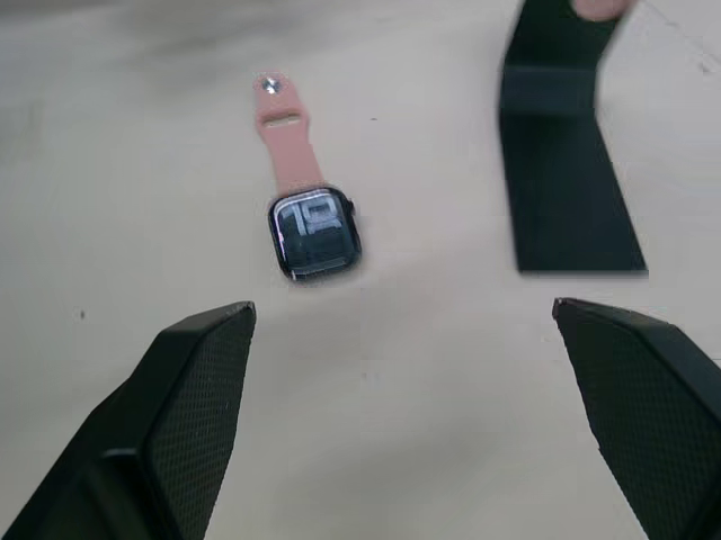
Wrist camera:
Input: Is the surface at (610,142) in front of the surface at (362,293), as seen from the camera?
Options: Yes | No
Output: No
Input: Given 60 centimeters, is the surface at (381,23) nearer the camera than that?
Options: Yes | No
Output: Yes
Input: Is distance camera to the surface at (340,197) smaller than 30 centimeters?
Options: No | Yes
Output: Yes
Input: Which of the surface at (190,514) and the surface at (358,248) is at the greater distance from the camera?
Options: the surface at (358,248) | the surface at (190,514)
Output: the surface at (358,248)
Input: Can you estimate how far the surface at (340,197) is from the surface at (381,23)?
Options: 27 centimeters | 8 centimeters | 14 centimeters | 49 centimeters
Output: 14 centimeters
